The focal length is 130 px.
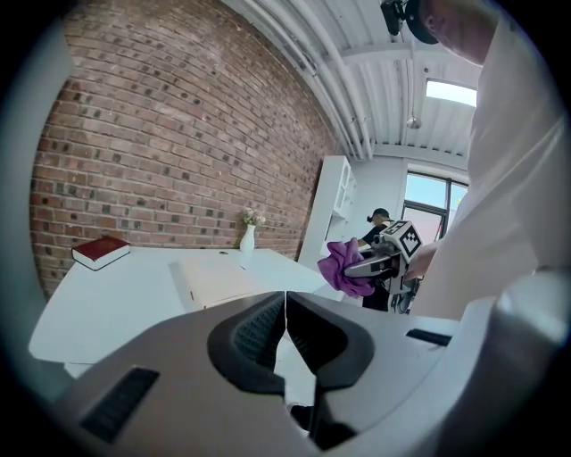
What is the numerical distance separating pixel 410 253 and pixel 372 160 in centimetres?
304.7

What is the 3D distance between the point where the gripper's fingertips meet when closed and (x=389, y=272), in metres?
0.26

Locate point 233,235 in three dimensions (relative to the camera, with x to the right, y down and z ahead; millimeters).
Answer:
(-406, 63, 966)

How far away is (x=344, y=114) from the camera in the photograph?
143.6 cm

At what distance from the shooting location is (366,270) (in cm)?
24.7

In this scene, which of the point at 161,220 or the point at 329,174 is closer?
the point at 161,220

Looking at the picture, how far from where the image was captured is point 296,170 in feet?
4.47

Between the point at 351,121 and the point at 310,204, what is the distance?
1356mm

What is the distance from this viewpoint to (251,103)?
76.9 centimetres

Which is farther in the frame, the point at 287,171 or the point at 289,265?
the point at 287,171

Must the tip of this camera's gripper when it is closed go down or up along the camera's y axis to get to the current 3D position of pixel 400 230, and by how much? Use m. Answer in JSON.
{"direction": "up", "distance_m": 0.045}

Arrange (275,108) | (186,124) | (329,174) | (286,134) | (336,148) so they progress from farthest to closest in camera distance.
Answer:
1. (336,148)
2. (329,174)
3. (286,134)
4. (275,108)
5. (186,124)

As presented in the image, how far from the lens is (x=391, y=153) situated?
7.182ft

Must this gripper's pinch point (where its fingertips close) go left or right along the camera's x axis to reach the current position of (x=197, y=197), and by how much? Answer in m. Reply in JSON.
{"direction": "left", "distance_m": 0.541}

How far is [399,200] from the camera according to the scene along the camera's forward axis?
84.01 inches

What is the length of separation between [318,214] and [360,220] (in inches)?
52.08

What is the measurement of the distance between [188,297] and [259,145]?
1.04 meters

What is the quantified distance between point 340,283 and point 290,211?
1215 millimetres

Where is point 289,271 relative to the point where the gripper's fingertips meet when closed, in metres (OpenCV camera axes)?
(0.004, 0.246, 0.759)

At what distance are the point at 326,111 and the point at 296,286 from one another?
215.8cm

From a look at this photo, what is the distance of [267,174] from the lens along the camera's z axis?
1075mm

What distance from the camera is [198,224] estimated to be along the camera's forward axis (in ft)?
2.44

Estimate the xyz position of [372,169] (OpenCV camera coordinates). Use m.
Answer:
(1.752, -1.193, 2.405)

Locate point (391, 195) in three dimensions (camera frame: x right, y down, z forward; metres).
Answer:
(2.002, -0.615, 2.208)

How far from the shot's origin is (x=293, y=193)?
1405 millimetres

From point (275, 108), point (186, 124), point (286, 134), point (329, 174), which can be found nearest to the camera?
point (186, 124)
